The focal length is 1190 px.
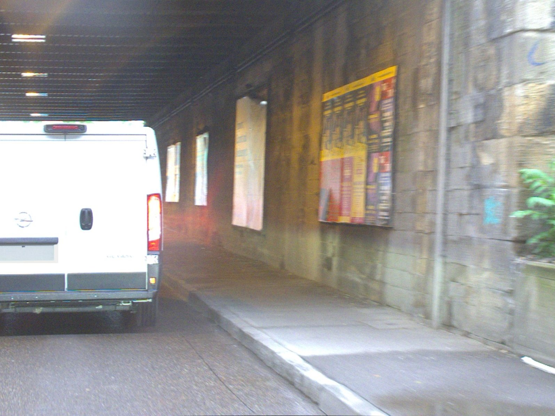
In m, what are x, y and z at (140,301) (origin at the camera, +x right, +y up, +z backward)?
(-1.39, -0.94, -12.03)

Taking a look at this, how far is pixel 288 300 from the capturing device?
50.2ft

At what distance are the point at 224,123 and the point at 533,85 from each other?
19.0 metres

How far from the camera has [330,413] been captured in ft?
26.9

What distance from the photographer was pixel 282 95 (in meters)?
20.9

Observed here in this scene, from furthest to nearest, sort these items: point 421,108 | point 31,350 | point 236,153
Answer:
1. point 236,153
2. point 421,108
3. point 31,350

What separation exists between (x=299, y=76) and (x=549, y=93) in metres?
9.86

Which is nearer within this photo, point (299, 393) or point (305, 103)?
point (299, 393)

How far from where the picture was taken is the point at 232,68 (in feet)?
89.8

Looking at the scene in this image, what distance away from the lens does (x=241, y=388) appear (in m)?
9.62

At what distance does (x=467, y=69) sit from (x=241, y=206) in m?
14.2

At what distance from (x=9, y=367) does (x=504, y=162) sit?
487 centimetres

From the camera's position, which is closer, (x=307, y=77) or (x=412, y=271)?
(x=412, y=271)

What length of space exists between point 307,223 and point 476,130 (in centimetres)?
754

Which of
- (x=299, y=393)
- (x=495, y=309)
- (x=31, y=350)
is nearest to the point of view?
(x=299, y=393)

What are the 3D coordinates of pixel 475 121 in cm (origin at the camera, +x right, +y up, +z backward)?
(184, 80, -1105)

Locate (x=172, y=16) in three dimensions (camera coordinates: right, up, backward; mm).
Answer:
(-1823, 3306, -20626)

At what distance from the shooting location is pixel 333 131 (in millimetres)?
16978

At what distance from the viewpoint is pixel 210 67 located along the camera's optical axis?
2987cm

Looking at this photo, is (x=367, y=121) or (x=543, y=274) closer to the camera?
(x=543, y=274)

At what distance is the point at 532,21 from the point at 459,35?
1.73m

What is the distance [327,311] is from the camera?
1413cm

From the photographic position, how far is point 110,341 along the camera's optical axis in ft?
40.5
